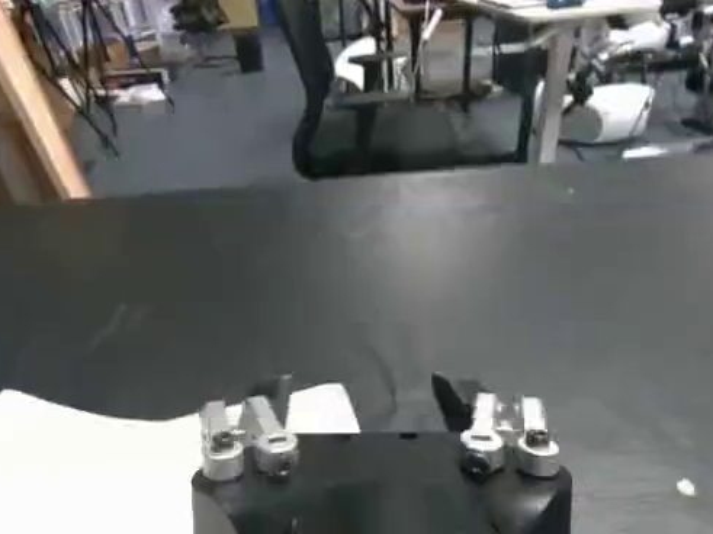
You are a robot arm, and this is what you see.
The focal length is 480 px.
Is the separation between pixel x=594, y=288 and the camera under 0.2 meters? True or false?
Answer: false
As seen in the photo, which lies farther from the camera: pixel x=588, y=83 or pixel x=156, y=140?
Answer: pixel x=156, y=140
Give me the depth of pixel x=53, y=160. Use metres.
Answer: 0.97 meters
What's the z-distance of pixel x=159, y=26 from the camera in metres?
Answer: 5.57 meters
